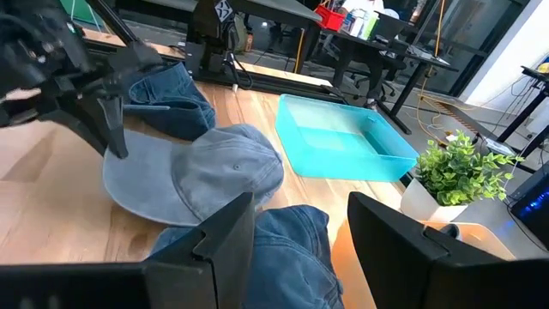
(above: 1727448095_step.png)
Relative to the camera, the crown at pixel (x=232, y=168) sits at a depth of 27.8 centimeters.
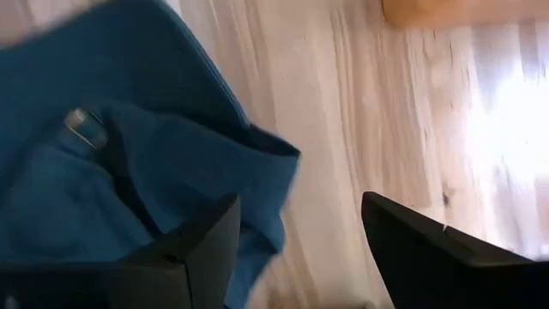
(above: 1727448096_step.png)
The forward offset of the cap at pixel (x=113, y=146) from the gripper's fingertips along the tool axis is 7.1 centimeters.
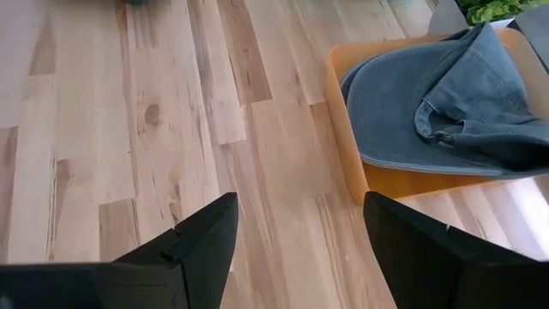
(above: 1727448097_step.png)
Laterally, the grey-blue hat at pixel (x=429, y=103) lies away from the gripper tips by 16.0 centimeters to the right.
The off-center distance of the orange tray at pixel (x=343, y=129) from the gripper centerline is 6.0 centimeters to the right.
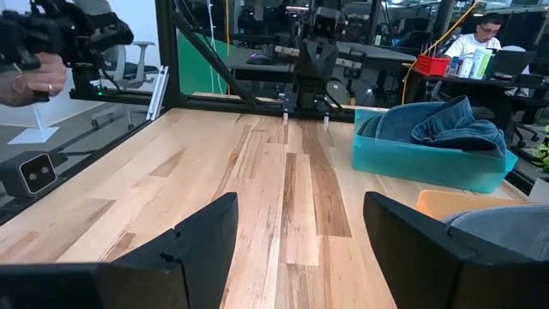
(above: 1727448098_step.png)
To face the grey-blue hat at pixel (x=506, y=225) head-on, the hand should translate 23.0 centimeters to the right and 11.7 centimeters down.
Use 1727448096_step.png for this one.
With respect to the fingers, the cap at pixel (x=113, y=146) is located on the left.
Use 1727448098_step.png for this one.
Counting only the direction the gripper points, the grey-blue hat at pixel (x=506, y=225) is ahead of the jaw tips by 15.4 centimeters.
